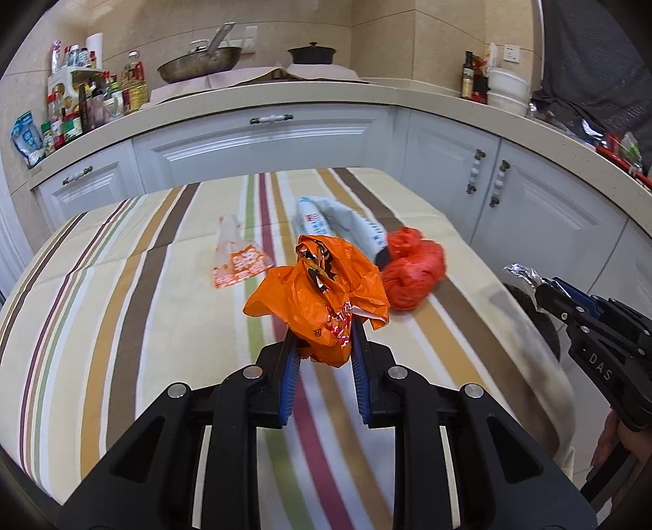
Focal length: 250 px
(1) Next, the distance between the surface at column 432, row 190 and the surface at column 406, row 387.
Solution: about 71.3 cm
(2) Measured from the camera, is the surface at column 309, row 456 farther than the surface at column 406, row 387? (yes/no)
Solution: yes
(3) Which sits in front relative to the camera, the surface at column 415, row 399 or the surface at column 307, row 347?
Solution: the surface at column 415, row 399
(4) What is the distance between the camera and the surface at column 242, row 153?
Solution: about 60.3 cm
